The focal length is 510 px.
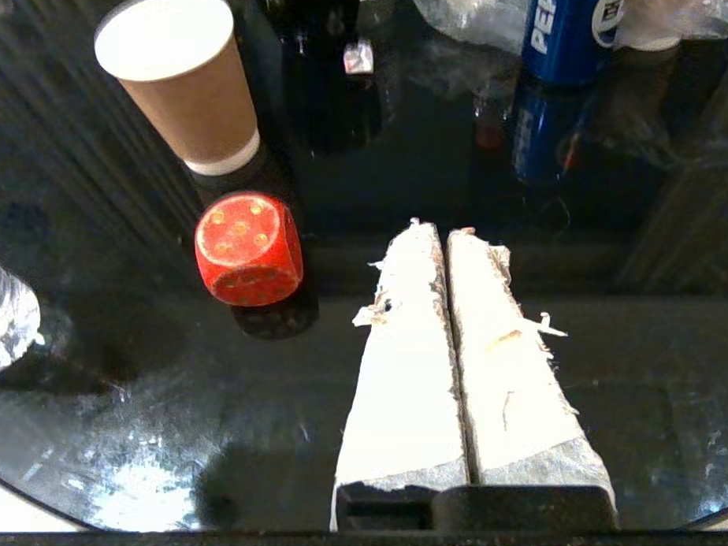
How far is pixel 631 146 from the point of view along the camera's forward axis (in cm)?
34.2

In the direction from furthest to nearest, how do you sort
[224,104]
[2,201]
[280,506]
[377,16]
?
[377,16], [2,201], [224,104], [280,506]

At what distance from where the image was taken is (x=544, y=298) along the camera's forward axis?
0.954ft

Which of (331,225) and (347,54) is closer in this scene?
(331,225)

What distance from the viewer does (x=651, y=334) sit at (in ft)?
0.891

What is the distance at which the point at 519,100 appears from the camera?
1.232ft

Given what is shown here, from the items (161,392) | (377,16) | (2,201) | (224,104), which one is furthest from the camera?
(377,16)

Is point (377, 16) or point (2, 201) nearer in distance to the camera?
point (2, 201)

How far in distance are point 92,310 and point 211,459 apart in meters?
0.129

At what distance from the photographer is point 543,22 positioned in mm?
343

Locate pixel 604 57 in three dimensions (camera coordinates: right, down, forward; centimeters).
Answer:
(17.5, -15.7, 35.7)

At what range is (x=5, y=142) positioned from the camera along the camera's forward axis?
418 mm

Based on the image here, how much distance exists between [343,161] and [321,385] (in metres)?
0.166

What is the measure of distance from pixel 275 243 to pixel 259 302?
0.047 m

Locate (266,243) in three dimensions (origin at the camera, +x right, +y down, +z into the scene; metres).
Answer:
(-0.051, -0.015, 0.272)

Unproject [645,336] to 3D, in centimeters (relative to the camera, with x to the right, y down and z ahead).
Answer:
(15.7, 3.6, 27.1)

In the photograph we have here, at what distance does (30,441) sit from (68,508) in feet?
0.154

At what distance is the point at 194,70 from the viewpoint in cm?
29.2

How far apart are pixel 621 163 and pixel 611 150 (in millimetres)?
12

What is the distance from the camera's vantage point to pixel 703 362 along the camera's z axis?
10.24 inches

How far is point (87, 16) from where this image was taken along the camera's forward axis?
0.498 m

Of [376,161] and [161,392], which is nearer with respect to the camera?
[161,392]

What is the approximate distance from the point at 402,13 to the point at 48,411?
0.400 m
